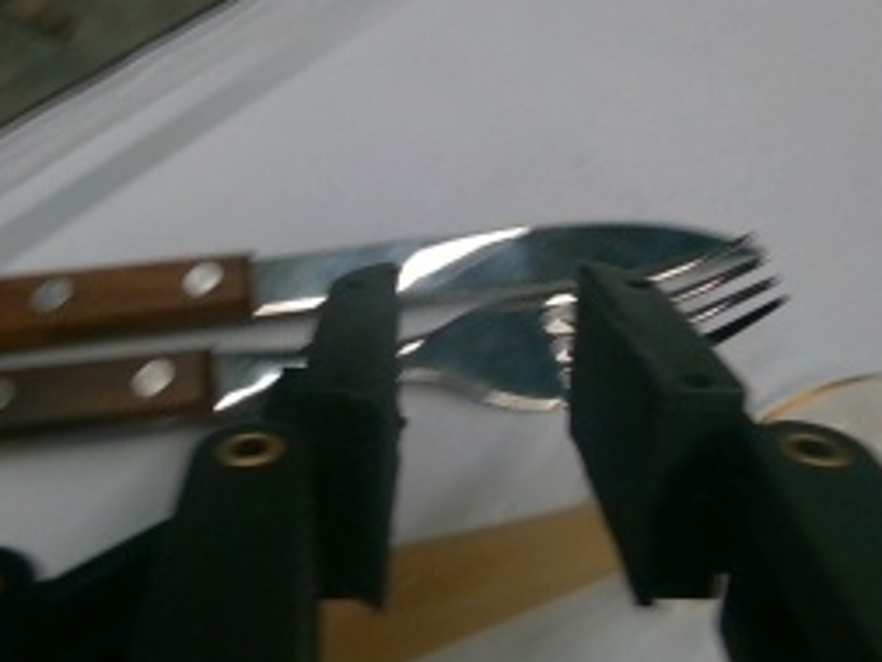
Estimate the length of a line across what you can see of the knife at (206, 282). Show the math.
Physical size ≈ 1.3 cm
Edges: (204, 260), (210, 323)
Size in pixels = √((210 - 204)² + (323 - 260)²) = 63 px
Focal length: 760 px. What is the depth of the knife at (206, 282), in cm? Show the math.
Depth = focal length × physical size / size in pixels = 760 × 1.3 / 63 = 15.7 cm
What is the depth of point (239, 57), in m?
0.194
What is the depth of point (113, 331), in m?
0.144
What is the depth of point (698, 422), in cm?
7.3
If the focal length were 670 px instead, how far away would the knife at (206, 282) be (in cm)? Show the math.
Depth = focal length × physical size / size in pixels = 670 × 1.3 / 63 = 13.8 cm
